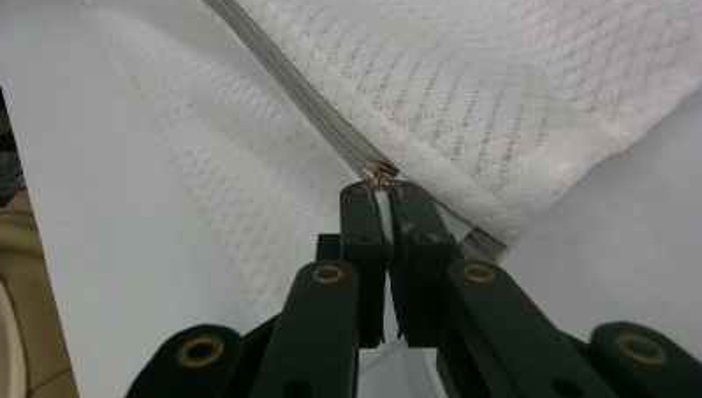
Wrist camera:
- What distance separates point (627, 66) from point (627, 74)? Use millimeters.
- approx 3 mm
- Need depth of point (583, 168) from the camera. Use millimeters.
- Estimated at 112 mm.
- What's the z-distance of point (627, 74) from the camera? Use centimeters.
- Roughly 12.3 cm from the viewpoint.
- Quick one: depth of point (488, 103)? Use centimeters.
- 12.0 cm from the camera.
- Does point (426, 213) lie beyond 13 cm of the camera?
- no
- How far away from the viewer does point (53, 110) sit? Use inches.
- Approximately 8.6 in.
